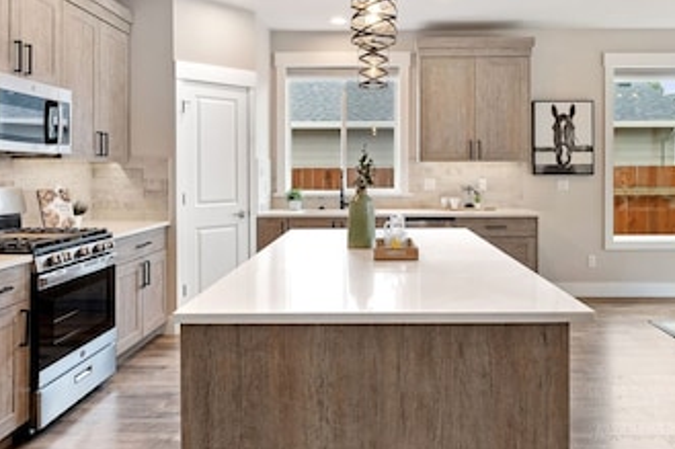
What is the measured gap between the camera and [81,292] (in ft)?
11.1

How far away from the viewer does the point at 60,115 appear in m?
3.70

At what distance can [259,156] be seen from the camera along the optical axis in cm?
561

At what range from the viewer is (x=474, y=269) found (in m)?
2.32

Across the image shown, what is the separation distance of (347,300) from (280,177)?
430 centimetres

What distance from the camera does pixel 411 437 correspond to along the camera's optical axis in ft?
5.92

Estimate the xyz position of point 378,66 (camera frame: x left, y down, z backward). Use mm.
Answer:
(-198, -746, -2800)

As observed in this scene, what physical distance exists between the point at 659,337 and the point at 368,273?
3308mm

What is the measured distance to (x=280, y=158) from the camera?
5.99 m

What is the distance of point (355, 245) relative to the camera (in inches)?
116

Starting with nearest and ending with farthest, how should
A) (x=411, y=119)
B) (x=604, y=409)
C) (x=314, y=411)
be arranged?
(x=314, y=411), (x=604, y=409), (x=411, y=119)

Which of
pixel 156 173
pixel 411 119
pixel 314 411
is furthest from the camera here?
pixel 411 119

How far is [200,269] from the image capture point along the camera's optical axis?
498cm

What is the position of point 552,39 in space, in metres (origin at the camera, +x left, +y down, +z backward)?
(-2.13, -1.83, -5.75)

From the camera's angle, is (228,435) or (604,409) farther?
(604,409)

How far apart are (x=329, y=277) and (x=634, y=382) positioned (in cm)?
242

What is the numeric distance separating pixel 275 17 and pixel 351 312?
4.27 meters

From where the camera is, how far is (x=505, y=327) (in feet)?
5.79

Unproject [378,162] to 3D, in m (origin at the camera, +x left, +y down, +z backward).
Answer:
(-0.42, -0.63, -6.03)

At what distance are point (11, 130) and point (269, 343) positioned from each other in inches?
88.4

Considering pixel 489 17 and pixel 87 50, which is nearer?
pixel 87 50

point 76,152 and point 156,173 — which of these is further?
point 156,173

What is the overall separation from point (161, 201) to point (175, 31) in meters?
1.32
